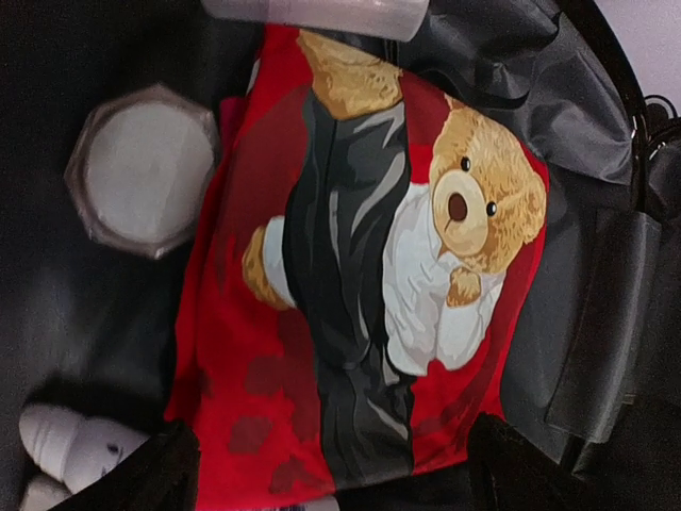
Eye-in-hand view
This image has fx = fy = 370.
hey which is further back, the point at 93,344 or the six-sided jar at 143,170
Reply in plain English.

Of the point at 93,344 and the six-sided jar at 143,170, the more distant from the viewpoint is the point at 93,344.

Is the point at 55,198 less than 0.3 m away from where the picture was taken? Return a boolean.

true

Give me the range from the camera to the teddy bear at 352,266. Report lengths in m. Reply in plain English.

The teddy bear at 352,266 is at a depth of 0.159 m.

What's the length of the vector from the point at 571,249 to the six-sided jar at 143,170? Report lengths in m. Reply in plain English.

The Euclidean distance from the point at 571,249 to the six-sided jar at 143,170 measures 0.325 m.

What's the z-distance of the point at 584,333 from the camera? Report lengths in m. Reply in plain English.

From the lens, the point at 584,333 is about 0.261 m away.

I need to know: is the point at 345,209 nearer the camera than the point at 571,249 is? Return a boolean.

true

